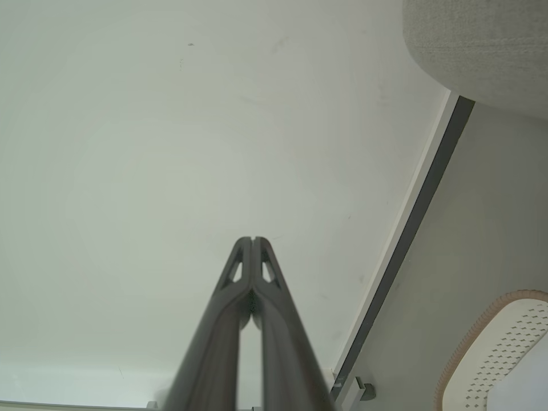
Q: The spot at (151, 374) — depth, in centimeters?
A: From where the picture was taken, the spot at (151, 374) is about 94.1 centimeters away.
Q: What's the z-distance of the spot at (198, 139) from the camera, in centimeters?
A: The spot at (198, 139) appears at a camera distance of 59.2 centimeters.
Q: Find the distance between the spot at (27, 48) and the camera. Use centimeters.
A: The camera sees the spot at (27, 48) at a depth of 47.9 centimeters.
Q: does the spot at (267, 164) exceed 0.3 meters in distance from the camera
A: yes
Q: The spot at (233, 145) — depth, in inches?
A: The depth of the spot at (233, 145) is 23.9 inches.
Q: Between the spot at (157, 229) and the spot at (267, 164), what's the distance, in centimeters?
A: The segment joining the spot at (157, 229) and the spot at (267, 164) has a length of 31.8 centimeters.
